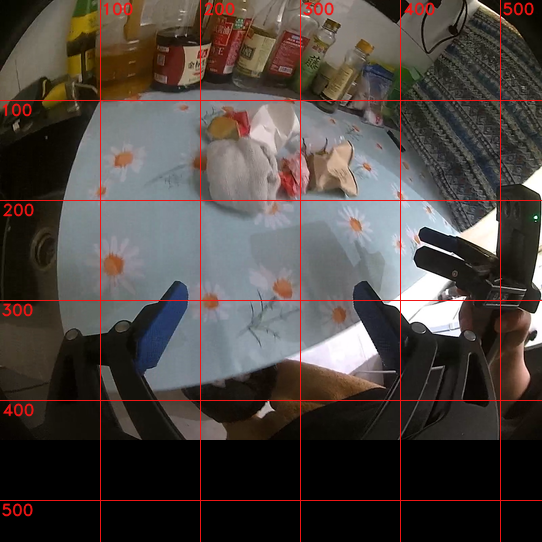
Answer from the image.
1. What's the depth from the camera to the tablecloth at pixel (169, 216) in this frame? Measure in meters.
0.200 metres, roughly.
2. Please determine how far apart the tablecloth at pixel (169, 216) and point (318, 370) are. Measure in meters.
I'd say 0.466 metres.
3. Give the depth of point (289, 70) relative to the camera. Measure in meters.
Looks like 0.361 metres.
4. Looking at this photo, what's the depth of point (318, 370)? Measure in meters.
It's 0.406 metres away.
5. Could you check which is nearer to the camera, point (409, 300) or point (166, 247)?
The nearer one is point (166, 247).
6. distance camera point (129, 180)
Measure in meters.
Somewhere near 0.197 metres.
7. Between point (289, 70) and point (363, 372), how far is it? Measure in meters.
Around 1.575 metres.
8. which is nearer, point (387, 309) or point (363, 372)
Point (387, 309) is nearer the lens.
